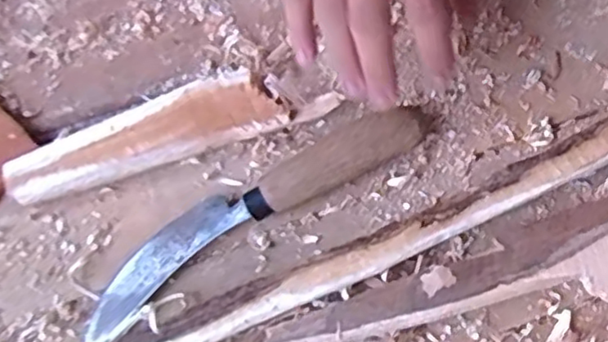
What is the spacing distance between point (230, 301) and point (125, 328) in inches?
2.33

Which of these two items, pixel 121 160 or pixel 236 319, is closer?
pixel 236 319

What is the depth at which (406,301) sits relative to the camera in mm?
312

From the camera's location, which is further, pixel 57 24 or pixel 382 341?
pixel 57 24

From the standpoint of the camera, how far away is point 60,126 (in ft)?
1.314

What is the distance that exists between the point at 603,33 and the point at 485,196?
118mm

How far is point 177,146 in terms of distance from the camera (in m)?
0.360

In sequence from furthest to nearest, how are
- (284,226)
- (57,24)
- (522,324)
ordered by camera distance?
(57,24) > (284,226) > (522,324)

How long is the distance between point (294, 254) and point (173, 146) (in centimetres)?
8.3

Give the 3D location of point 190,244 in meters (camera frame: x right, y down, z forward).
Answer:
(-0.055, 0.038, 0.357)

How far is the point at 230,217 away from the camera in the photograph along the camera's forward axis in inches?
14.02

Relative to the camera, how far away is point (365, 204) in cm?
34.9

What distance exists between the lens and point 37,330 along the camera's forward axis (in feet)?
1.210

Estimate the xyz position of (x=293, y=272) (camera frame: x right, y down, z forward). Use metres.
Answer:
(-0.003, 0.051, 0.330)

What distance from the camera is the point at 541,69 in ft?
1.115

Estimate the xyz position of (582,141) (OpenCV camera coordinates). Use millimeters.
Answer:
(144, -16, 314)

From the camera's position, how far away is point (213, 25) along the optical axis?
39.5 cm

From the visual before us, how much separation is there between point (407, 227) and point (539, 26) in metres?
0.135

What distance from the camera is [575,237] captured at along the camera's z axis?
296 millimetres

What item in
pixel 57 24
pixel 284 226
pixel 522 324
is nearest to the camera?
pixel 522 324

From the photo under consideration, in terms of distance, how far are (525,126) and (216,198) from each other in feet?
0.558

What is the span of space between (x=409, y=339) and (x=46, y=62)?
0.260 meters
